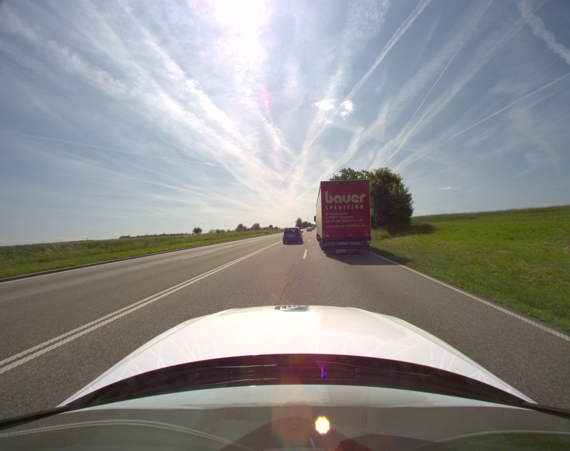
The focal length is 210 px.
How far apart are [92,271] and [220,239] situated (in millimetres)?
18948

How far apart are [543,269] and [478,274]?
6.01 ft

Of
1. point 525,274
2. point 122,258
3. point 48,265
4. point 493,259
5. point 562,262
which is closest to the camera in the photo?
point 525,274

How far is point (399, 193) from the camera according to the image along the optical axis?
20174mm

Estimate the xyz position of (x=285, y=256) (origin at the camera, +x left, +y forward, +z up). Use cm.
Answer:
(19, 1124, -167)

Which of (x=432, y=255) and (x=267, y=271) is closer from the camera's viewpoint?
(x=267, y=271)

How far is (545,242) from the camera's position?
9.99 m

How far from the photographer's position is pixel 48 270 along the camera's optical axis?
330 inches

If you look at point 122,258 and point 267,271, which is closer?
point 267,271

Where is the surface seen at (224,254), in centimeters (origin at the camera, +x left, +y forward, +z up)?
(385, 1280, -180)

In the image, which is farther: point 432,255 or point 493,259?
point 432,255

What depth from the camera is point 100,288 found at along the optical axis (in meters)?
5.82

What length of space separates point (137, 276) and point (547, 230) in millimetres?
19983

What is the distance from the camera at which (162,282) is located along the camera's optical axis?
6.27 m

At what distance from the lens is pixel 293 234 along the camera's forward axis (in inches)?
721

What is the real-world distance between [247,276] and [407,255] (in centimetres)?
741

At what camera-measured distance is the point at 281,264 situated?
885 centimetres

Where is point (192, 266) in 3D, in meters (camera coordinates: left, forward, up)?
(4.01, 8.90, -1.75)

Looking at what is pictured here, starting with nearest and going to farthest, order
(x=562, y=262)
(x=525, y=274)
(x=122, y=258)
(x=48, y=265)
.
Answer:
(x=525, y=274), (x=562, y=262), (x=48, y=265), (x=122, y=258)

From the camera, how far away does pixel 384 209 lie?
2104cm

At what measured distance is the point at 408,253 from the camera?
1036 centimetres

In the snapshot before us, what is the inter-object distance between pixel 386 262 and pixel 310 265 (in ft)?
10.2

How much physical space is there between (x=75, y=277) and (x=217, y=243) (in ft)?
49.5
